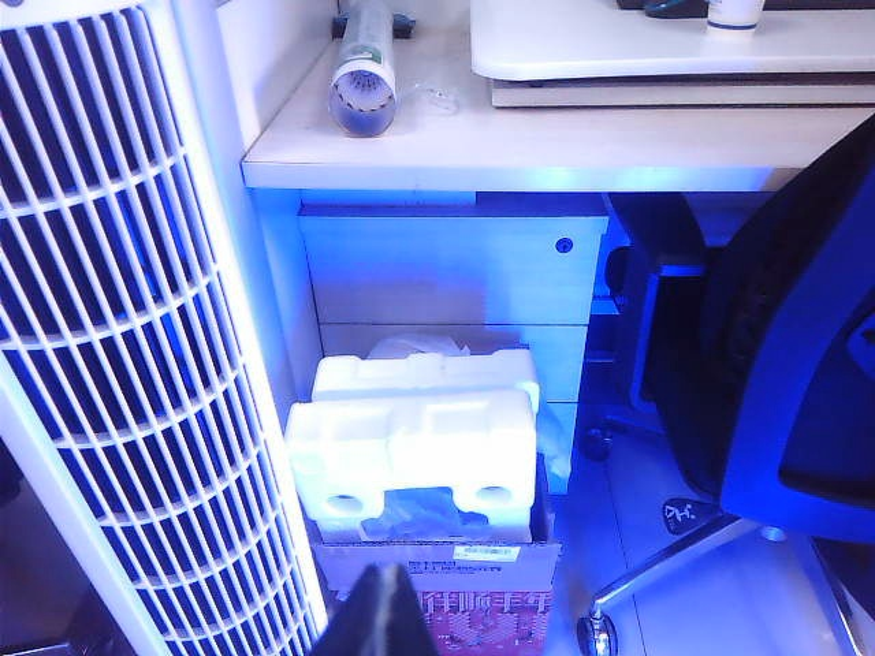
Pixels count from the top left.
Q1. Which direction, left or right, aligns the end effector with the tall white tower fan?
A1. Left.

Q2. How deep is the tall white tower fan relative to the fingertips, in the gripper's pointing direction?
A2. Around 26.4cm.

